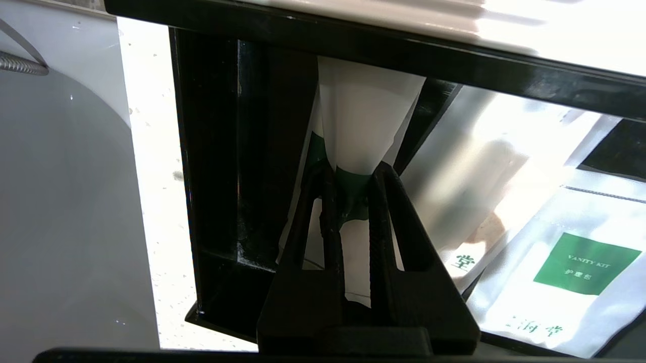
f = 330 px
Q1. Compute the depth of the spot at pixel <326, 173> in camera coordinates. Report lengths in metres.
A1. 0.118

Q2. Judging from the image, how far is the spot at pixel <431, 289> from the slim sachet at <361, 120>? Report lengths in metres.
A2. 0.053

Q3. distance camera the spot at pixel <431, 289>
Report lengths in metres.
A3. 0.079

Q4. Is the camera closer to the spot at pixel <517, 170> than to the spot at pixel <171, 284>?
A4. Yes

Q5. The slim sachet at <361, 120> is how far from the camera? Report lengths in metres.
A5. 0.102

